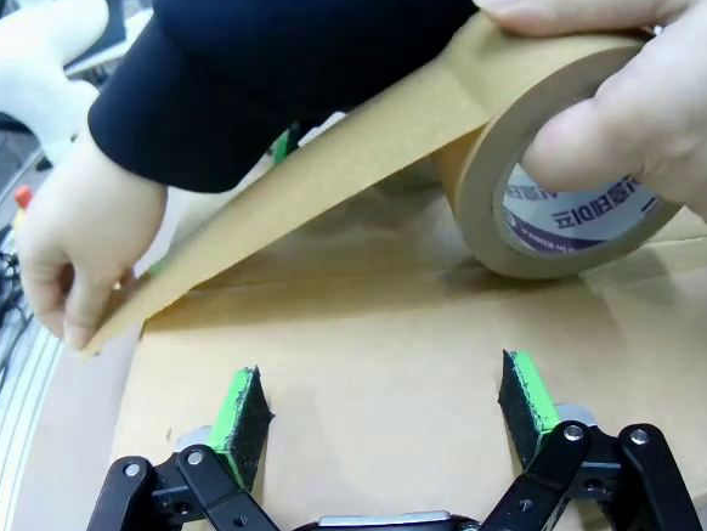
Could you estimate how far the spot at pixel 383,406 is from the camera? ~150 mm
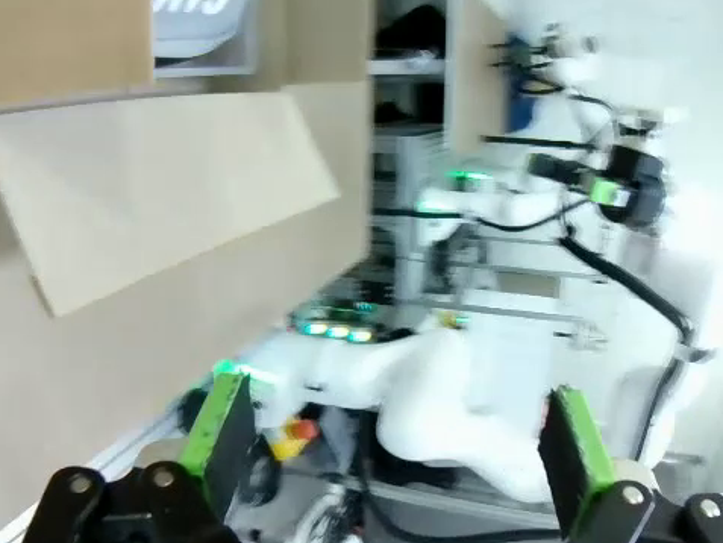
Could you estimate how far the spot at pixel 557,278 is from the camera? ~2495 mm
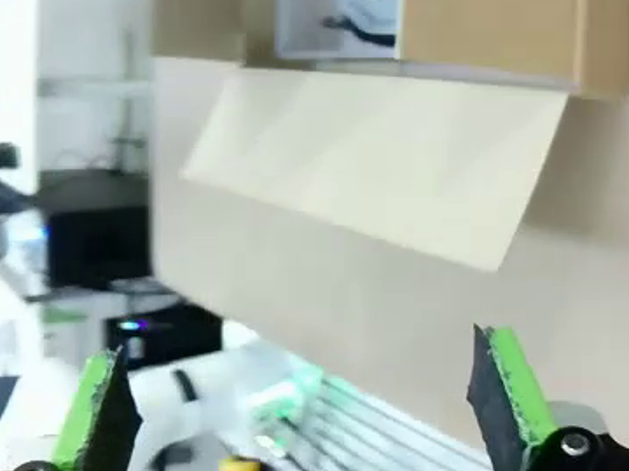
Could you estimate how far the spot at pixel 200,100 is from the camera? ~845 mm
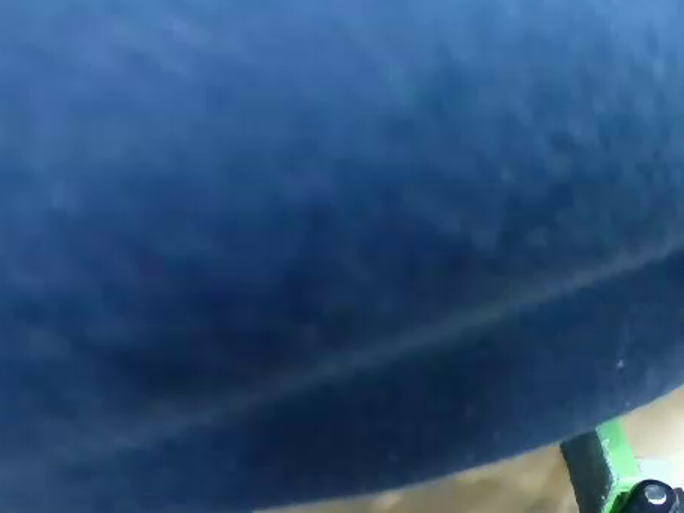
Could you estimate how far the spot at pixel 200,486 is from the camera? ~70 mm
